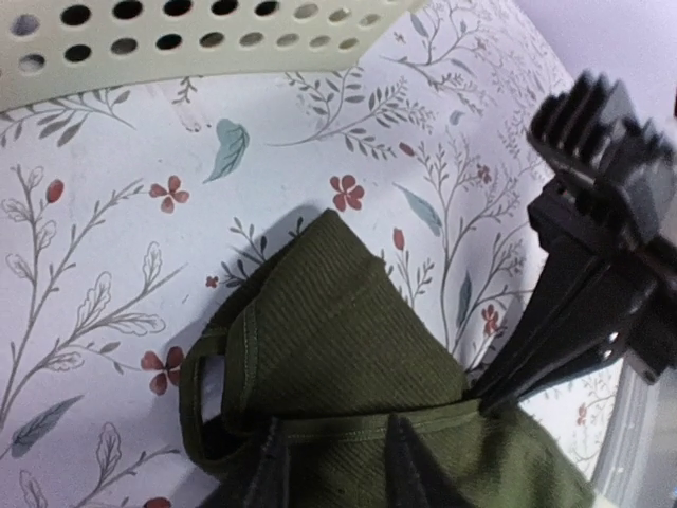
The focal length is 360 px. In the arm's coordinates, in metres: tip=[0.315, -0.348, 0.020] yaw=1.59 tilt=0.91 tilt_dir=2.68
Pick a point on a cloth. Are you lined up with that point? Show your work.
Cloth: at (328, 351)
Going straight down, the gripper lands at: (326, 428)
Error right in the picture ~ -0.001 m
Error up in the picture ~ 0.024 m
Picture right, in the arm's axes = (cos(yaw), sin(yaw)) = (cos(1.59), sin(1.59)) = (-0.019, 1.000)
Picture up, in the arm's axes = (-sin(yaw), cos(yaw)) = (-1.000, -0.019)
Move = error right * picture right + error up * picture up = -0.001 * (-0.019, 1.000) + 0.024 * (-1.000, -0.019) = (-0.024, -0.001) m
New position = tip + move = (0.315, -0.348) + (-0.024, -0.001) = (0.291, -0.349) m
Distance to move = sqrt((-0.024)**2 + (-0.001)**2) = 0.024 m
Lined up (within 0.02 m)? 0.024 >= 0.02, so no
